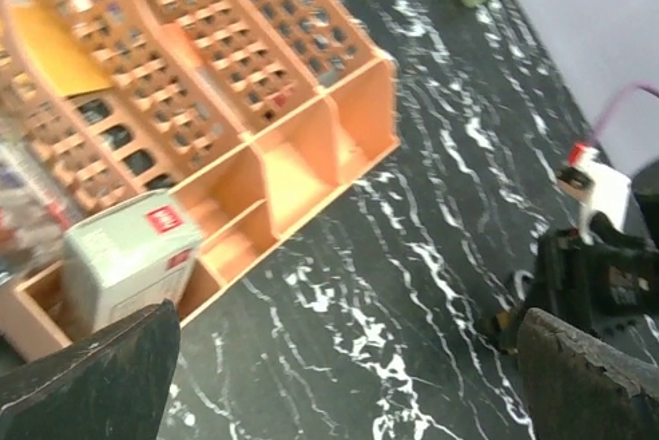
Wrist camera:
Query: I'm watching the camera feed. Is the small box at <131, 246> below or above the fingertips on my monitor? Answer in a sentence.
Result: The small box at <131, 246> appears above the fingertips in the image.
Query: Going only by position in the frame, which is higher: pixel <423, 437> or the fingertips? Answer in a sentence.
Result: In the frame, the fingertips appear higher than pixel <423, 437>.
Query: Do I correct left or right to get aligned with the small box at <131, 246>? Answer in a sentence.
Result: Relative to the end effector, the small box at <131, 246> falls on the left.
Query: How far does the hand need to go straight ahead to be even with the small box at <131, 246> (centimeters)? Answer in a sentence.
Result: The fingertips would come level with the small box at <131, 246> after a forward move of 8.4 centimeters.
